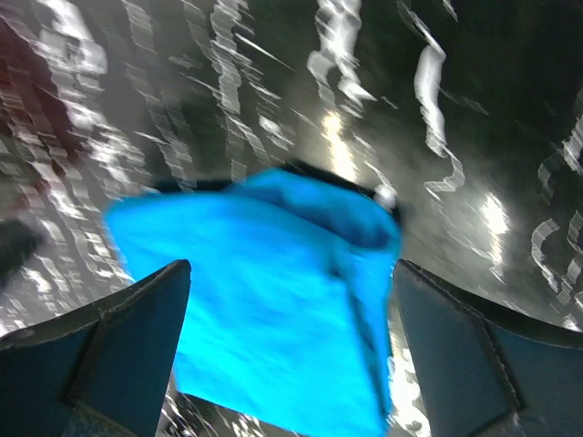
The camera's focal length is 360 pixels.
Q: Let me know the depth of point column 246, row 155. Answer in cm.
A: Close to 23.3 cm.
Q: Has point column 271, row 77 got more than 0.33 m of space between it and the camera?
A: no
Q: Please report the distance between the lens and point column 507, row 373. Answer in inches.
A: About 2.8 in.
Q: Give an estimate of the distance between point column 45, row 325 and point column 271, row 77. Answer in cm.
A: Just about 16.4 cm.
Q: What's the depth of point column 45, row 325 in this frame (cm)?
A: 8.4 cm from the camera.
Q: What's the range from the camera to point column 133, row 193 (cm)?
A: It's roughly 30.0 cm from the lens.
